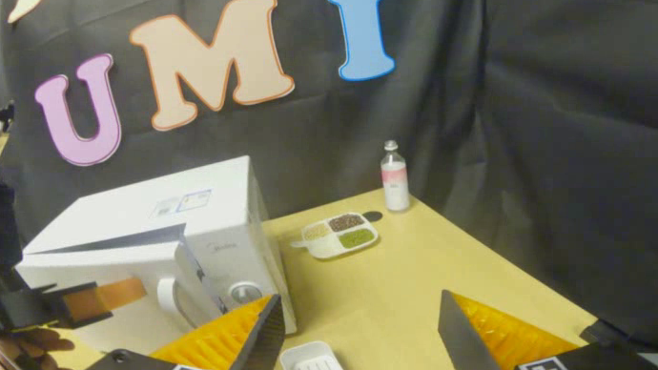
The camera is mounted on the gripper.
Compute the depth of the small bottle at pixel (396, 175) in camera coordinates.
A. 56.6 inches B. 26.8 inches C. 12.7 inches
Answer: B
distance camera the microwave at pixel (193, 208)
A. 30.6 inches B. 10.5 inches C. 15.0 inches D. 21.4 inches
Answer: C
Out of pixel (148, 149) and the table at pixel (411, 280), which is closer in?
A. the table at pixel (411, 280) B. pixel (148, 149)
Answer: A
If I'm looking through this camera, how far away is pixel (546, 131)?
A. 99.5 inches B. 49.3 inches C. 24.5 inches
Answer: C
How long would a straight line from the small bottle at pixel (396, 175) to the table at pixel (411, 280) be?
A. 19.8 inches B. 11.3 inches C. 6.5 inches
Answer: B
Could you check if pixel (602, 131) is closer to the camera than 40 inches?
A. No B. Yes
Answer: B
